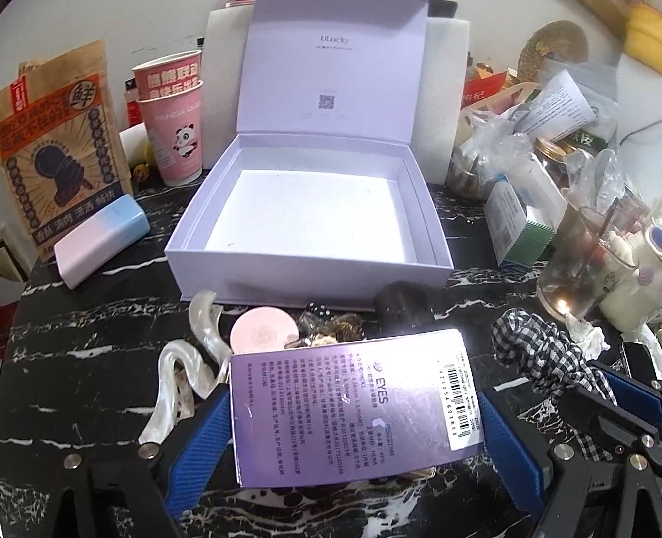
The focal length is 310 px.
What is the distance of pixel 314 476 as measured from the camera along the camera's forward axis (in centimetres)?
8.4

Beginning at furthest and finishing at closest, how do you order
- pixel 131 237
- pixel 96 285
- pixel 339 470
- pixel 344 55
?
pixel 344 55, pixel 131 237, pixel 96 285, pixel 339 470

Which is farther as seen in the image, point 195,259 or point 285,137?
point 285,137

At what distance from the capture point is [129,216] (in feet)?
0.912

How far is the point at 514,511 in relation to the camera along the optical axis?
13.8cm

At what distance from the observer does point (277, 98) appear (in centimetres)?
33.9

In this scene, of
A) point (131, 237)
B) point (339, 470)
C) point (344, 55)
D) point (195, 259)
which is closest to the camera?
point (339, 470)

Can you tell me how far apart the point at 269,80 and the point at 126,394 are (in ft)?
1.221

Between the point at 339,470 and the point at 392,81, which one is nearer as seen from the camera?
the point at 339,470

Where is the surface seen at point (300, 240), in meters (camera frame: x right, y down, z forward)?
(-0.031, -0.029, 0.305)

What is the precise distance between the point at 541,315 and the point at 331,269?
235 mm

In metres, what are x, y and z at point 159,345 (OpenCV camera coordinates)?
(-0.144, 0.059, 0.217)

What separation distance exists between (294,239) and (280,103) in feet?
0.615

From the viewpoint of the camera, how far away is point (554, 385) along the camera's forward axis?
0.099 meters

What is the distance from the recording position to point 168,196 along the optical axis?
0.357 metres

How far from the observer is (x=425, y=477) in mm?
162

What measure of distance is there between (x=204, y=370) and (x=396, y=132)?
34.5cm

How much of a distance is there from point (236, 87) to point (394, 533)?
483 mm

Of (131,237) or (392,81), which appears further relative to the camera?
(392,81)

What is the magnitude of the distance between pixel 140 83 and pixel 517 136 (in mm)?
439

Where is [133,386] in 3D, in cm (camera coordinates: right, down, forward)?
(-15.8, 8.6, 19.0)

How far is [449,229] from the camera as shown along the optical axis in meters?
0.348

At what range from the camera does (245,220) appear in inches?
12.60
